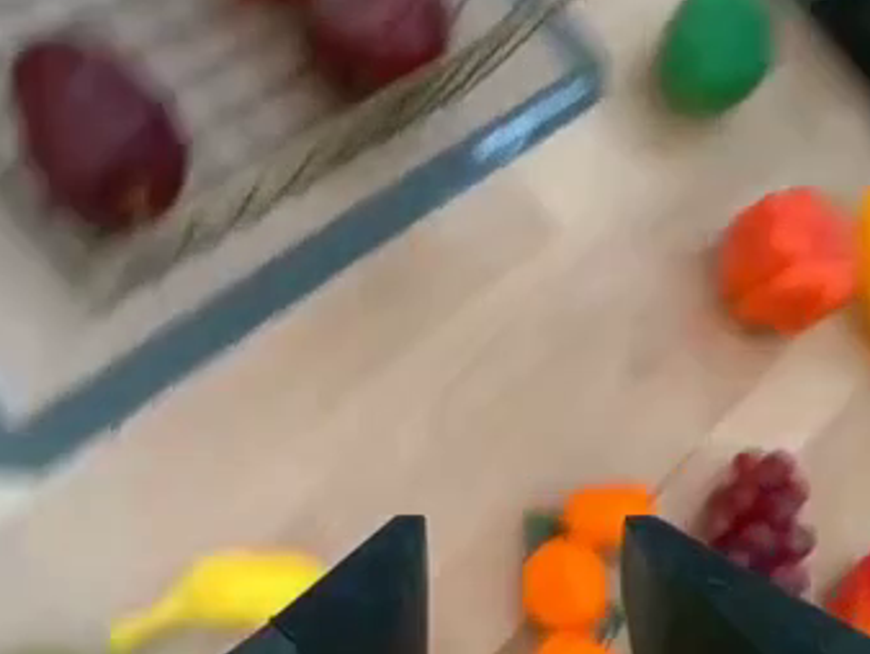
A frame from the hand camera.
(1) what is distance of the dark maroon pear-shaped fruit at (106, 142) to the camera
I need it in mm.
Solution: 335mm.
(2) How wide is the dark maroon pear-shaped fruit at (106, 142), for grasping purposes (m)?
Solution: 0.057m.
